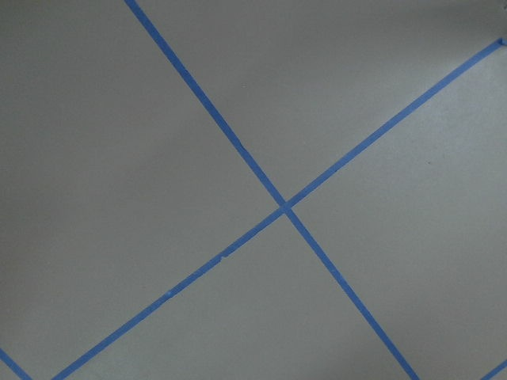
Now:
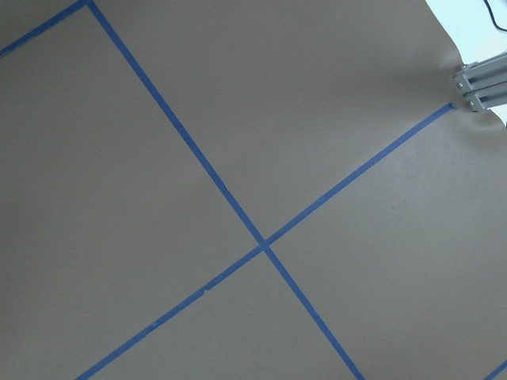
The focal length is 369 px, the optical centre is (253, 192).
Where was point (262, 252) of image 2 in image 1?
[283, 215]
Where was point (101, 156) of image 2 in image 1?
[102, 112]
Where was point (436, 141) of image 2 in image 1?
[482, 84]
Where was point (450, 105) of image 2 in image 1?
[500, 42]
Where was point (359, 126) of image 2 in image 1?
[392, 69]
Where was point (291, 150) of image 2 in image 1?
[315, 100]
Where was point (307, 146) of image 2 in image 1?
[333, 94]
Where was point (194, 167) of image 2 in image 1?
[205, 122]
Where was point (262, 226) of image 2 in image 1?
[283, 187]
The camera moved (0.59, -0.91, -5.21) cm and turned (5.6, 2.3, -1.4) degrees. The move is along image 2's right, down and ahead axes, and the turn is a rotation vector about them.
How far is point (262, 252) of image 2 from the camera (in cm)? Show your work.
Same point in image 1: (283, 215)
Lens distortion: small
With the camera's turn undone = (283, 215) rotated by (-5.6, -2.3, 1.4) degrees = (267, 252)
Disparity in x = 267 - 262 = 5 px, too small to triangulate
Estimated depth ~ 52.2 cm
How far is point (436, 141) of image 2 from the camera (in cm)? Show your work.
Same point in image 1: (482, 84)
Lens distortion: small
With the camera's turn undone = (482, 84) rotated by (-5.6, -2.3, 1.4) degrees = (459, 129)
Disparity in x = 459 - 436 = 23 px
Pixels from centre = 459 - 253 = 206 px
Depth = (focal length * move right - pixels from centre * move ahead) / disparity = (369 * 0.59 - 206 * (-5.21)) / 23 = (217.71 - (-1073.26)) / 23 = 1290.97 / 23 = 56.1 cm
